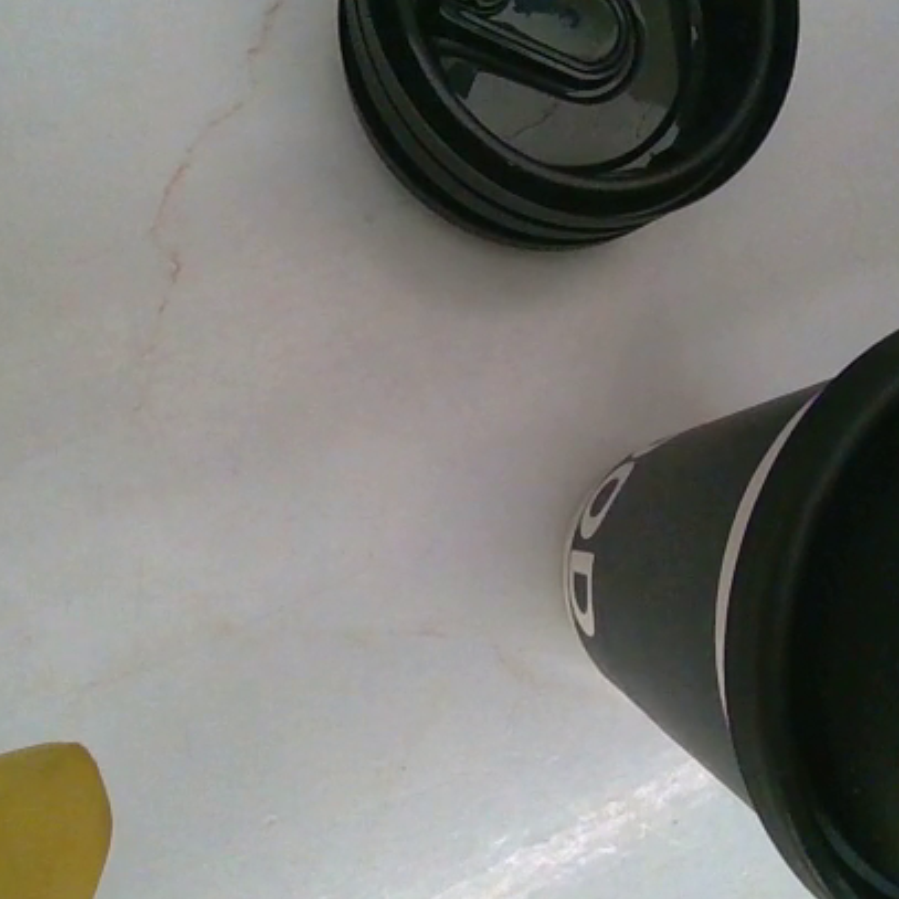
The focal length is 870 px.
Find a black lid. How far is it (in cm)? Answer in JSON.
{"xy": [557, 89], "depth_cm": 18.0}
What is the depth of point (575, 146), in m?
0.182
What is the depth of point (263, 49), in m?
0.192
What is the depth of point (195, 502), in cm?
18.6
